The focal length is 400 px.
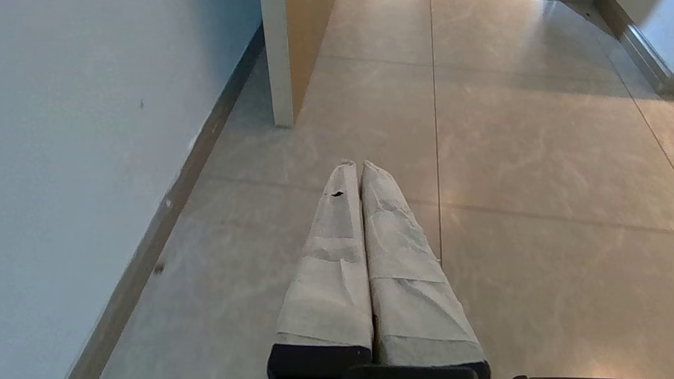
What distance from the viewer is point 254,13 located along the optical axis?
1.40m

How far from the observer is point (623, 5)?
5.231ft

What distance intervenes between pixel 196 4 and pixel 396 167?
0.64 meters

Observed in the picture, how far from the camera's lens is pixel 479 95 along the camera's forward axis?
1.31 meters

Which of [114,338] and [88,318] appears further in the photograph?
[114,338]

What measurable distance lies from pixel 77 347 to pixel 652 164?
4.665 ft

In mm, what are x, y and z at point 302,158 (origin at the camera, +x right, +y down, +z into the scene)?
(-96, -86, 1096)

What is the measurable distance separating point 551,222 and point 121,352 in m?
0.98

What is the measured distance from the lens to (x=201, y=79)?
102.7 cm

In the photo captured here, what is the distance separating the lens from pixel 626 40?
5.035 ft

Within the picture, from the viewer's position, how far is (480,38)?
157.0 centimetres

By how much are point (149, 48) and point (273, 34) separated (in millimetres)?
301

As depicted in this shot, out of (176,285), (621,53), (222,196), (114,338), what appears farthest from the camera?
(621,53)

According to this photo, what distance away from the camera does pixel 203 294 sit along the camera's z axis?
32.18 inches

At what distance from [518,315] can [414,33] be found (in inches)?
45.42

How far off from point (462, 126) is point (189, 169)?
0.79m

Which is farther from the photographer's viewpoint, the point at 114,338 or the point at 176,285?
the point at 176,285

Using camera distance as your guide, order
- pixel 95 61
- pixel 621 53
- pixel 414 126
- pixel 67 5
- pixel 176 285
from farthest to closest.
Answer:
pixel 621 53 > pixel 414 126 > pixel 176 285 > pixel 95 61 > pixel 67 5

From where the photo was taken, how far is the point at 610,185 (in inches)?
41.95

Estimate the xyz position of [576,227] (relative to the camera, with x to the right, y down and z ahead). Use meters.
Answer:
(0.568, 0.091, 0.969)

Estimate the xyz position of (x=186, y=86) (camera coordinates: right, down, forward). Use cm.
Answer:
(-36.0, -24.6, 94.4)

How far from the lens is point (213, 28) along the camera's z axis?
1060 millimetres
